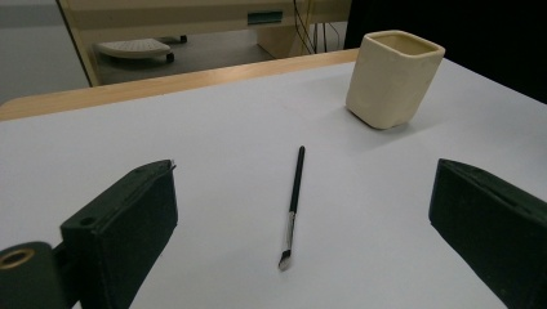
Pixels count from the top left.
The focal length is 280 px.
1. Give me the width of the cup, please. A rough figure will do.
10 cm
2. Which sits closer to the camera, the cup or the brush, in this frame?
the brush
3. For the log: distance between the brush at (292,205) and the cup at (394,77)? A rough figure will do.
20 cm
